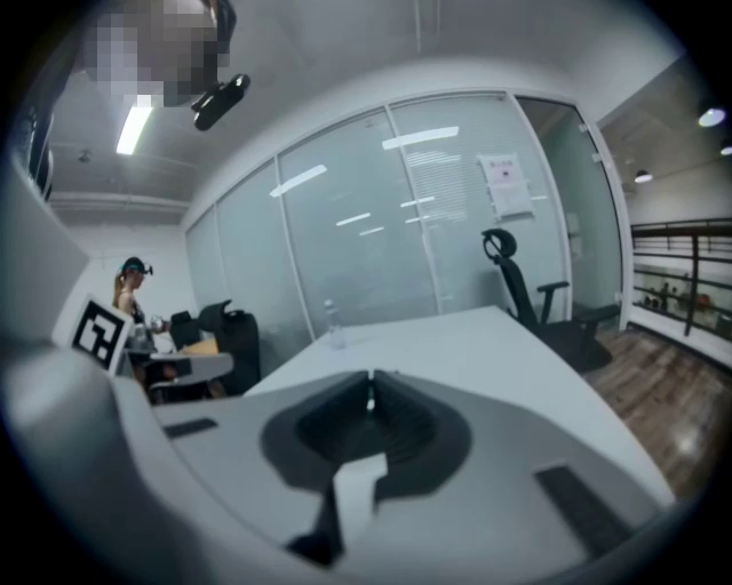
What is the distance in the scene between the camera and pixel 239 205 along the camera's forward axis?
152.3 cm

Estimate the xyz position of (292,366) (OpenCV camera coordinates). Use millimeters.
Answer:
(-343, 339, 679)

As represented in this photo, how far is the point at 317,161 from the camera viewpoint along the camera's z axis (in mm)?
1236

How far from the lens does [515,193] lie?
902 mm

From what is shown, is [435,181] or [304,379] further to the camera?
[435,181]

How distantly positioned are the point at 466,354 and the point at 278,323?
5.441ft

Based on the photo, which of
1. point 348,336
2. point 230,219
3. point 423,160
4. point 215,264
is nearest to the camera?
point 348,336

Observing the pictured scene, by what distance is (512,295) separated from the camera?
2.929 feet

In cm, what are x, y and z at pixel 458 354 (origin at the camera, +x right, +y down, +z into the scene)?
(28.8, 21.6, 50.8)

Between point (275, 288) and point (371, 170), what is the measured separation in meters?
1.341

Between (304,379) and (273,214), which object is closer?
(304,379)

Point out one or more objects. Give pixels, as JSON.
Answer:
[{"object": "person", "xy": [132, 301]}]

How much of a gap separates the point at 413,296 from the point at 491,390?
0.913 m

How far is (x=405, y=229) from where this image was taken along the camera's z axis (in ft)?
3.785

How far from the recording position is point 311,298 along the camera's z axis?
56.66 inches

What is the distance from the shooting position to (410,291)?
121.4cm

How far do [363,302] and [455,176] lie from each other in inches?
45.31

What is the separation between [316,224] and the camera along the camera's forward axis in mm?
1322
